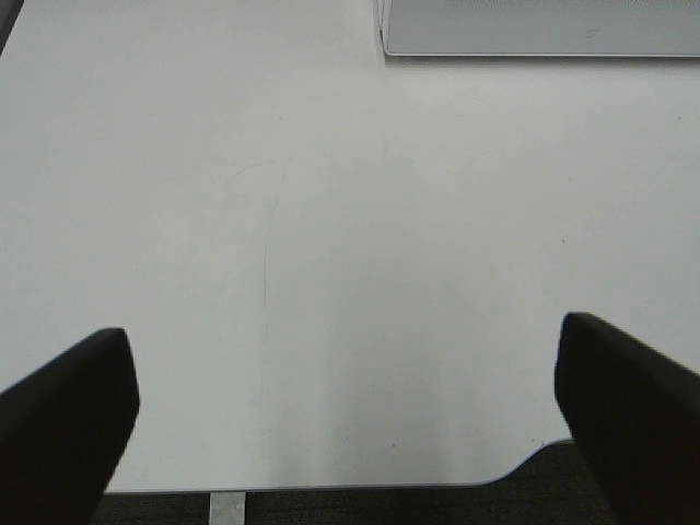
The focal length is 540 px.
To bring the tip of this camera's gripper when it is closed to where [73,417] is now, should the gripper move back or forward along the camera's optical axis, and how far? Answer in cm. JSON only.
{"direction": "back", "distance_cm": 2.4}

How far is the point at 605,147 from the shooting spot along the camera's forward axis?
0.450 meters

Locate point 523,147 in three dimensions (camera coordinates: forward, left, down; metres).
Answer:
(0.449, -0.145, -0.076)

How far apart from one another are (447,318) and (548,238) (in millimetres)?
104

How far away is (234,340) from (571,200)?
276mm

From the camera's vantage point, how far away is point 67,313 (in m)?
0.368

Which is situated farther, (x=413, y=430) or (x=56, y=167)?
(x=56, y=167)

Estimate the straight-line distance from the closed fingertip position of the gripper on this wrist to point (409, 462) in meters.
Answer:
0.232

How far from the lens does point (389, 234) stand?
40.5 centimetres

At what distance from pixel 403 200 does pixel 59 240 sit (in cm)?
25.5

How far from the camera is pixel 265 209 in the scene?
1.355ft

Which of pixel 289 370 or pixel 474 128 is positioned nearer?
pixel 289 370

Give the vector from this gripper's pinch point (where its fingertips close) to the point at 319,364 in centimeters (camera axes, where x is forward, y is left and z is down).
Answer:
(23.3, 1.8, 5.1)

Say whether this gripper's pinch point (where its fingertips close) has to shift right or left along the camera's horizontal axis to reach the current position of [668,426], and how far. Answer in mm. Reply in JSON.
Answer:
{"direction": "right", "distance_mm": 50}

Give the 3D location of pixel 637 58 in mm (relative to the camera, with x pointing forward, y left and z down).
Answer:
(504, -267, -166)

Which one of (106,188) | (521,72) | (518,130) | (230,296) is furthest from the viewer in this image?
(521,72)

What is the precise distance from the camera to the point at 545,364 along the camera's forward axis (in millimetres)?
358

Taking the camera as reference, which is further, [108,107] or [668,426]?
[108,107]

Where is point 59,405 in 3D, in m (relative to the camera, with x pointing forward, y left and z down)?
(0.092, 0.049, 0.028)

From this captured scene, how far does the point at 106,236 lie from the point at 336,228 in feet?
0.551

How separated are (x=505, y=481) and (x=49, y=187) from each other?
38.3cm

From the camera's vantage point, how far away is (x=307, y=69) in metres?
0.489

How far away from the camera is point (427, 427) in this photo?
0.336 metres

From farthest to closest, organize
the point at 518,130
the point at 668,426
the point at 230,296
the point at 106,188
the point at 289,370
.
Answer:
the point at 518,130 → the point at 106,188 → the point at 230,296 → the point at 289,370 → the point at 668,426

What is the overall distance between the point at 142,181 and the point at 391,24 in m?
0.238

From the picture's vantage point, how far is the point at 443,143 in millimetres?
450

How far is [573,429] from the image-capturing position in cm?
11.7
